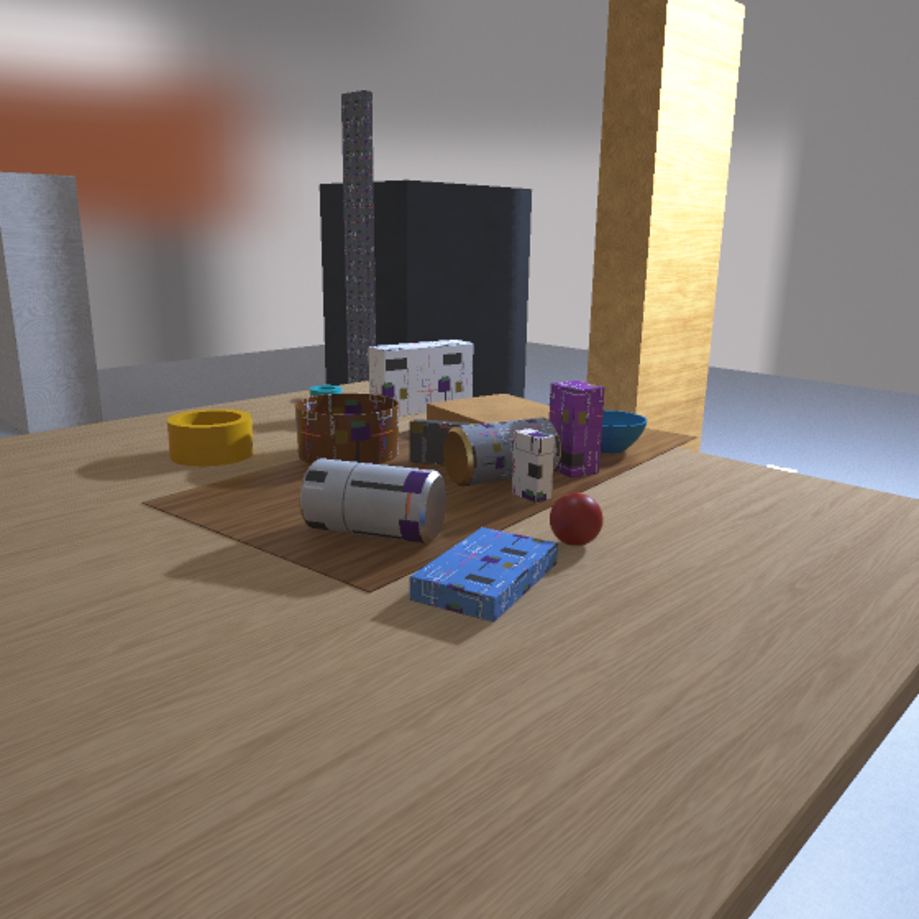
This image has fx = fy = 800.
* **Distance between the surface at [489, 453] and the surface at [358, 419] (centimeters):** 17
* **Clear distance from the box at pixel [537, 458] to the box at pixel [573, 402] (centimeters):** 7
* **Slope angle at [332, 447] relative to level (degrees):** 88
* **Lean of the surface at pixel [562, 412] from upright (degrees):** 0
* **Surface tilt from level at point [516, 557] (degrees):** 0
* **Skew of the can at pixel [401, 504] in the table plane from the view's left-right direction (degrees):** 18
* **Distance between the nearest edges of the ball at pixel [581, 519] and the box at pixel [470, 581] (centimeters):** 3
